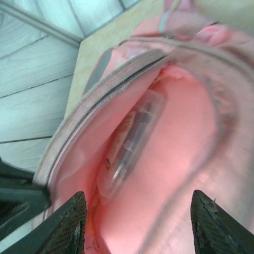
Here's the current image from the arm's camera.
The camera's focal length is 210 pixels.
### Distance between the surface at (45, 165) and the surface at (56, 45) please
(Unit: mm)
Approximately 725 mm

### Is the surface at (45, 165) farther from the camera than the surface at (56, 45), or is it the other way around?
The surface at (56, 45)

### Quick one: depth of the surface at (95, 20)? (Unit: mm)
Approximately 659 mm

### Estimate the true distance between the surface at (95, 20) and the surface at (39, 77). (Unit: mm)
Approximately 269 mm

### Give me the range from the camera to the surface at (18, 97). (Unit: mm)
Approximately 691 mm

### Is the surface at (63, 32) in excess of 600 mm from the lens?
Yep

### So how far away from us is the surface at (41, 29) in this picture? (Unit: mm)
Approximately 712 mm

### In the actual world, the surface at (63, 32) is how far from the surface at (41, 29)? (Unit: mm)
Approximately 70 mm

